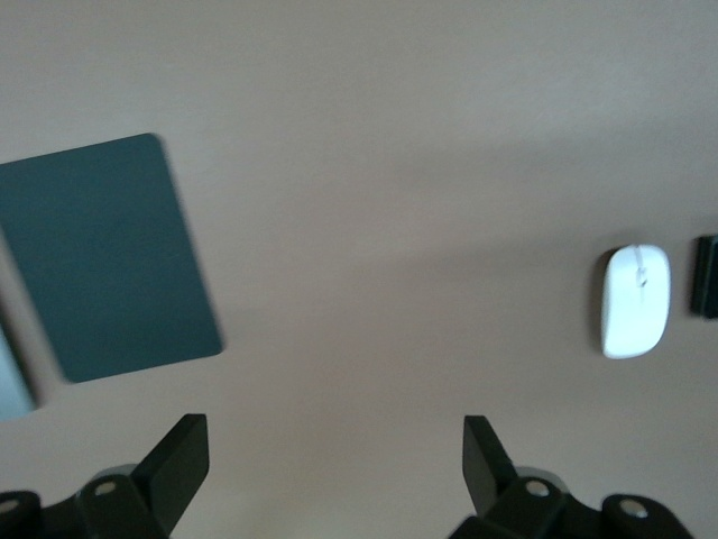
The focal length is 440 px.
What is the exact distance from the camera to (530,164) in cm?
38.9

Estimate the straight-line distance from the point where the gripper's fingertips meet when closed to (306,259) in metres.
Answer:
0.252

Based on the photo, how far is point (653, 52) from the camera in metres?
0.371

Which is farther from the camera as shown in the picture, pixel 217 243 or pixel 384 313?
pixel 384 313

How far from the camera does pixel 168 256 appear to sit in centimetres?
39.2

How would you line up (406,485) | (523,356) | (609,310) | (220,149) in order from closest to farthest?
(220,149)
(609,310)
(523,356)
(406,485)

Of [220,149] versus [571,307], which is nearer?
[220,149]

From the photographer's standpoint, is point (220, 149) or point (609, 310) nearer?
point (220, 149)

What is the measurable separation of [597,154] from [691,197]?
0.104 metres

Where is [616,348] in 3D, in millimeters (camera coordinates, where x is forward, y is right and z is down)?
(424, 249, 73)

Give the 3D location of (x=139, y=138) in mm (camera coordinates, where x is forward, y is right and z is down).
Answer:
(365, -189, -115)

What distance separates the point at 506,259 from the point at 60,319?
42.2cm

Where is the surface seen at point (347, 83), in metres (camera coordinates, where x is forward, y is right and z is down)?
(0.364, -0.013, -0.160)

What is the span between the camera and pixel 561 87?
374mm

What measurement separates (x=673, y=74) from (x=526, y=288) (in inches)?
8.77

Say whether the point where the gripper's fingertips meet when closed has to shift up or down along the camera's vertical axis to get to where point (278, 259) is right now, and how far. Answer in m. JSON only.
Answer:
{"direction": "up", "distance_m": 0.075}

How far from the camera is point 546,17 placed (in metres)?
0.359

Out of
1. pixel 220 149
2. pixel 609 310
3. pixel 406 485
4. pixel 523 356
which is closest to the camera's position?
pixel 220 149

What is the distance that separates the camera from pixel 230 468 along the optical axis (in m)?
0.454

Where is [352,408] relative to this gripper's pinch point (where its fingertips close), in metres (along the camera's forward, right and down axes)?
(0.279, 0.000, 0.074)

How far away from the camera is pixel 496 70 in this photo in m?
0.367

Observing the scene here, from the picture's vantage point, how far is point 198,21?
1.135 ft

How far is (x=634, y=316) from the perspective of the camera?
0.409 meters

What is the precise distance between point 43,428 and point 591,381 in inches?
22.05

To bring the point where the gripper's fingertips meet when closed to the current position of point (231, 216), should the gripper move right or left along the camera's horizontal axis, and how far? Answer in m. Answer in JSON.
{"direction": "left", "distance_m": 0.106}

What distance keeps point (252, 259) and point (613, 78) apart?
35.5cm

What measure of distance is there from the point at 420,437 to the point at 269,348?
0.603 feet
